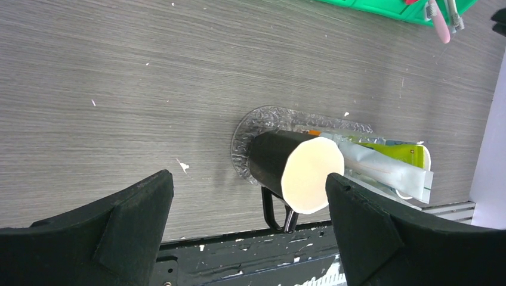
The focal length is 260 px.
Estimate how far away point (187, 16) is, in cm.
29.6
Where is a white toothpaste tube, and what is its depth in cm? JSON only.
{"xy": [404, 177], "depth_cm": 28.0}
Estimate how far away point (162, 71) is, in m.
0.294
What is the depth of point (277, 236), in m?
0.414
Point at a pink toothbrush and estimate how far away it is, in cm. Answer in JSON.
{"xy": [436, 17], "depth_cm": 39.6}
